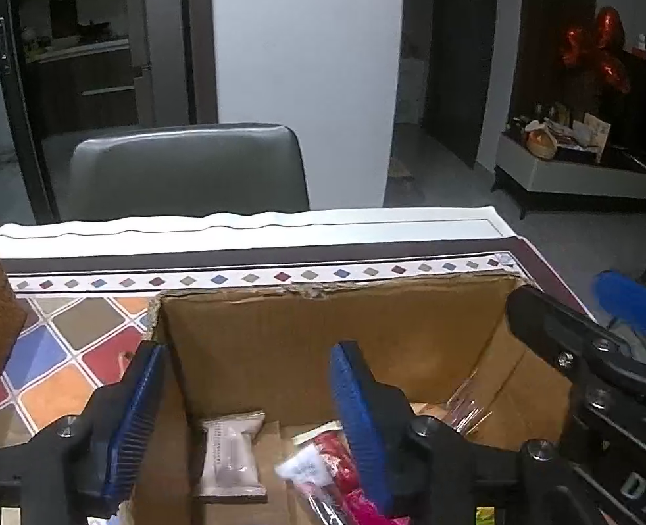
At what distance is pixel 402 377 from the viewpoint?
29.0cm

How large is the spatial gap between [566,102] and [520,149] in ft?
1.986

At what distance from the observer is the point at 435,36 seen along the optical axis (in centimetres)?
294.5

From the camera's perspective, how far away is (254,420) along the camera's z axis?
275 millimetres

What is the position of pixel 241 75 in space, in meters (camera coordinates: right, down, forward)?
(-0.236, -0.577, 1.134)

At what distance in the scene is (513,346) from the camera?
257mm

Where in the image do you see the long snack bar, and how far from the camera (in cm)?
(328,507), 24.0 cm

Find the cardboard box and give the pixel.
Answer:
(318, 320)

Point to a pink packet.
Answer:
(374, 517)

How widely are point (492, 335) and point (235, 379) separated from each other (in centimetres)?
18.6

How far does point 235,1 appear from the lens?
3.252 feet

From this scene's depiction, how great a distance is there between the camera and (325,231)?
1.826 feet

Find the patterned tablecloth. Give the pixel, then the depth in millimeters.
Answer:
(68, 359), 331 millimeters

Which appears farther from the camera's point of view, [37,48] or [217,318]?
[37,48]

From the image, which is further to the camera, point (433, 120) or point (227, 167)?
point (433, 120)

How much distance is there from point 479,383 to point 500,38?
8.438 feet

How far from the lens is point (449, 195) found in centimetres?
235.4

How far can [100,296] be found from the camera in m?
0.410

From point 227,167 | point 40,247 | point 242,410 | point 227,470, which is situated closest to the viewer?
point 227,470

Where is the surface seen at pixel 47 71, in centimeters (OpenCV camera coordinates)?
(-214.6, -155.5, 242.7)

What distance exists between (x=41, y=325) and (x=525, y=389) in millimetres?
459
